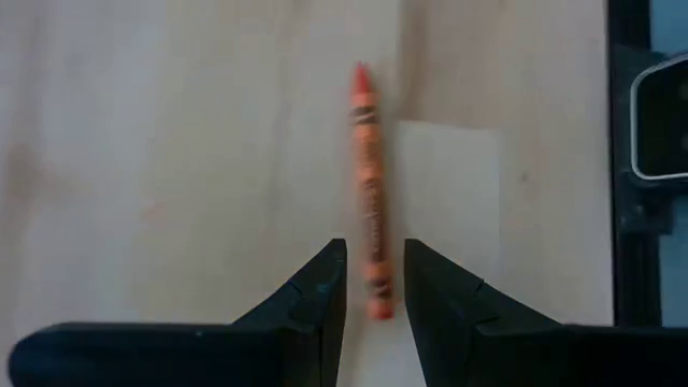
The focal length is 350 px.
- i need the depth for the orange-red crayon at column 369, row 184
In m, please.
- 0.124 m
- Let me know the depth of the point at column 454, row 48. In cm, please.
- 13.9 cm
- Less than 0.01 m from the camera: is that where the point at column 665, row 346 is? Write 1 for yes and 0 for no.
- 0
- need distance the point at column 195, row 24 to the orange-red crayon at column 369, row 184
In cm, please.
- 8.5 cm
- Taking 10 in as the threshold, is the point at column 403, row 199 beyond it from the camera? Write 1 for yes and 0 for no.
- 0
